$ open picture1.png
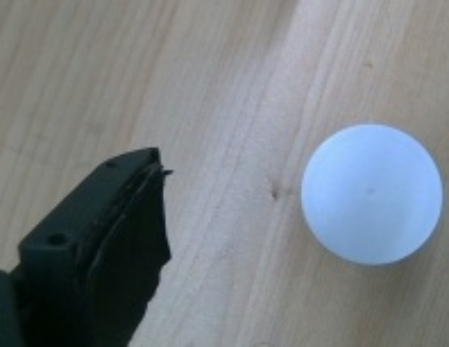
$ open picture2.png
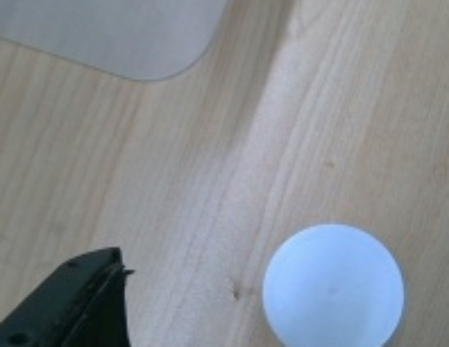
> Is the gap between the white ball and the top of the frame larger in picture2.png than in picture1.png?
yes
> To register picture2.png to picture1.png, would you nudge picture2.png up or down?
up
